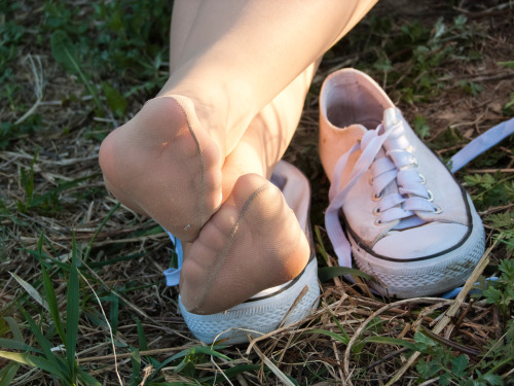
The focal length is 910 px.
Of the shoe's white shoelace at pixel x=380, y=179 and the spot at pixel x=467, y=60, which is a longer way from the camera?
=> spot at pixel x=467, y=60
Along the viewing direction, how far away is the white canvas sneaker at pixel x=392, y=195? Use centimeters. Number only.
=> 74.3
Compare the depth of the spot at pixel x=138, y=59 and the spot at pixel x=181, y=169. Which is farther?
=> spot at pixel x=138, y=59
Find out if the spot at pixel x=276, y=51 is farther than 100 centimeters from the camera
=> No.
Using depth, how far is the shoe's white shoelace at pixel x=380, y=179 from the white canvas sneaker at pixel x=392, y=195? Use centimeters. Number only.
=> 1.9
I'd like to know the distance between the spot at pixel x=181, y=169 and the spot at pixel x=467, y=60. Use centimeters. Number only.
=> 45.1
